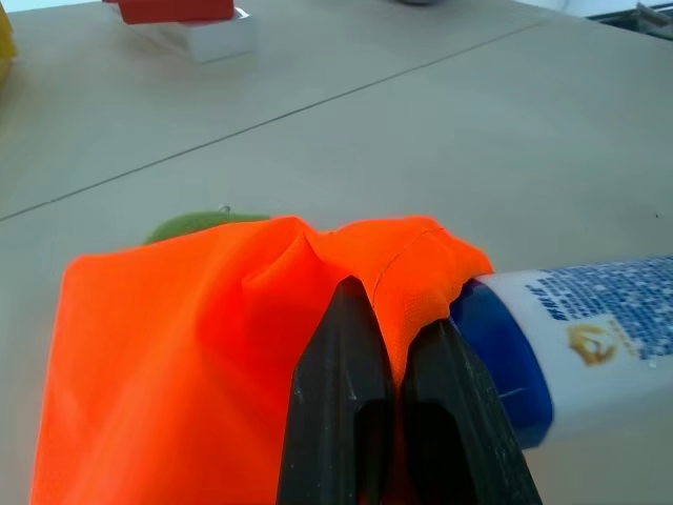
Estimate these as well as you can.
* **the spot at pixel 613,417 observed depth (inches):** 3.3
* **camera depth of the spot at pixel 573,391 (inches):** 3.1
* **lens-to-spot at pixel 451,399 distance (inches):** 2.4
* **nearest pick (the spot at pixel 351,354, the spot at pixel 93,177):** spot at pixel 351,354
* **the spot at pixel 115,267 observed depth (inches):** 5.8
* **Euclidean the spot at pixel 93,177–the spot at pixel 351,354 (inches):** 9.9
